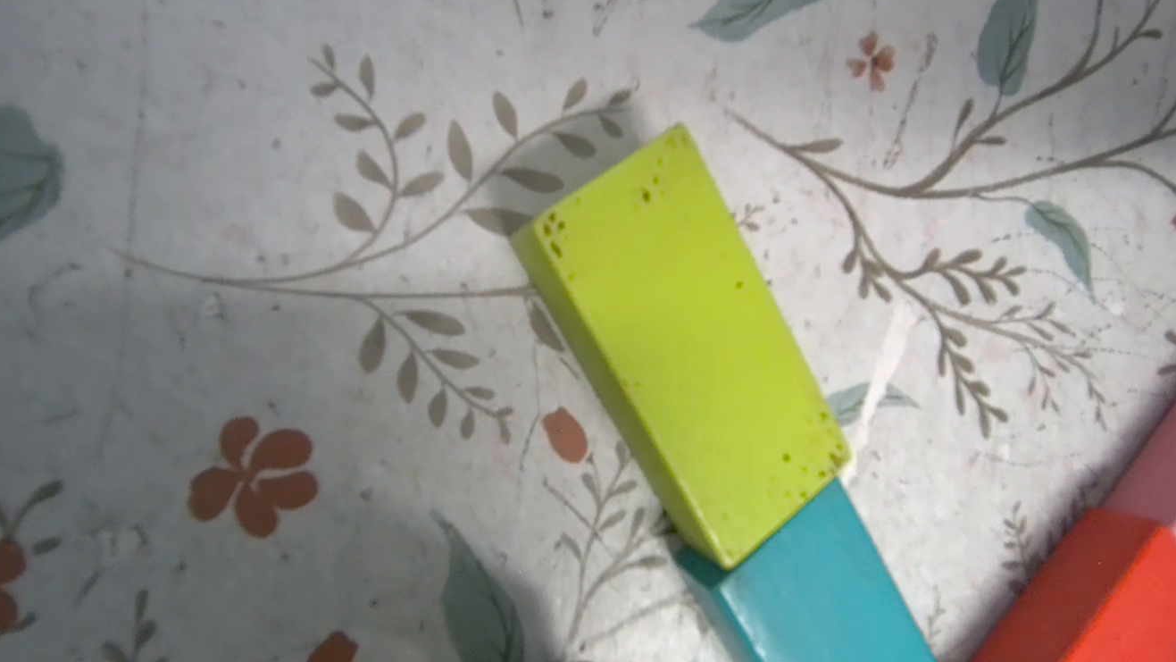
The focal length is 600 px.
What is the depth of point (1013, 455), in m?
0.13
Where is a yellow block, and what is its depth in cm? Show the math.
Location: (637, 256)
Edges: (595, 180), (788, 518)
Apparent size = √((788 - 595)² + (518 - 180)²) = 389 px
Actual size ≈ 5.9 cm
Distance from the camera = focal length × actual size / apparent size = 600 × 5.9 / 389 = 9.1 cm
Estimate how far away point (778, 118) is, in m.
0.11
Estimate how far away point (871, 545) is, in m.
0.10
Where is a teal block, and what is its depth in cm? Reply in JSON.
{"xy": [809, 610], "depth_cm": 9.9}
